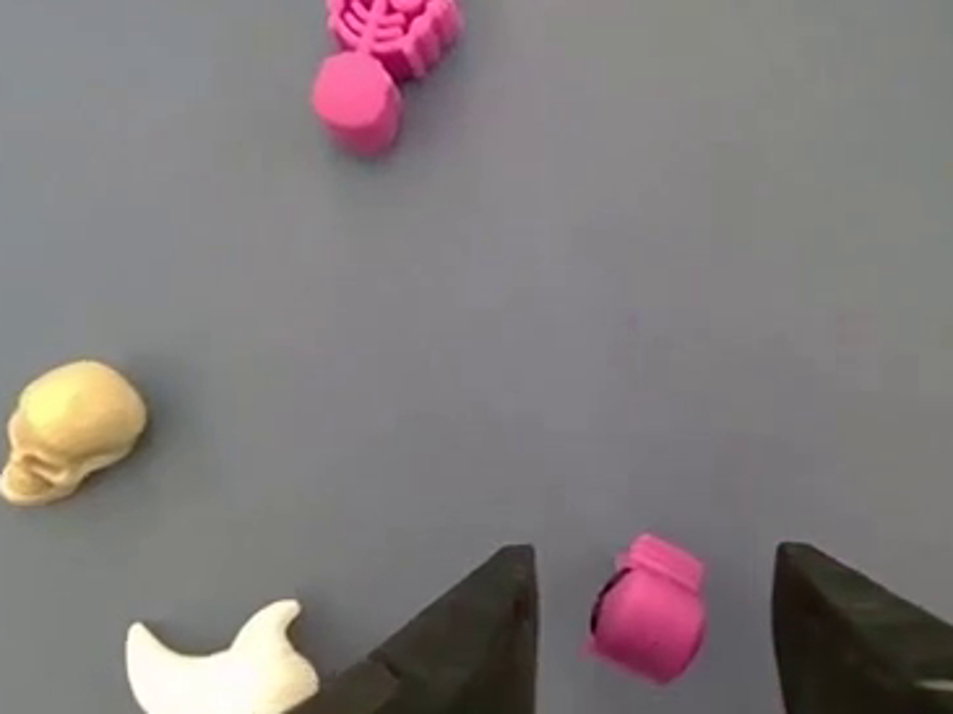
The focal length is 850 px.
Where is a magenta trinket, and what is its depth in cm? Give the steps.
Location: (644, 608)
Opposite edges: (604, 584), (704, 634)
Span in the image = √((704 - 604)² + (634 - 584)²) = 112 px
True span ≈ 1.3 cm
Distance from the camera = focal length · true span / span in the image = 850 · 1.3 / 112 = 9.9 cm
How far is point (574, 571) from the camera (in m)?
0.13
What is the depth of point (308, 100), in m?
0.13
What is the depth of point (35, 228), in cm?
13.2
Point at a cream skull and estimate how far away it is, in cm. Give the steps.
Location: (74, 426)
Opposite edges: (0, 472), (130, 385)
Span in the image = √((130 - 0)² + (472 - 385)²) = 156 px
True span ≈ 2.4 cm
Distance from the camera = focal length · true span / span in the image = 850 · 2.4 / 156 = 13.1 cm
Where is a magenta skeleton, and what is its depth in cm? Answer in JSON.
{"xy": [384, 24], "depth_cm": 12.1}
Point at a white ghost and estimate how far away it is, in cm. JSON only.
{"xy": [225, 676], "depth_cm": 12.4}
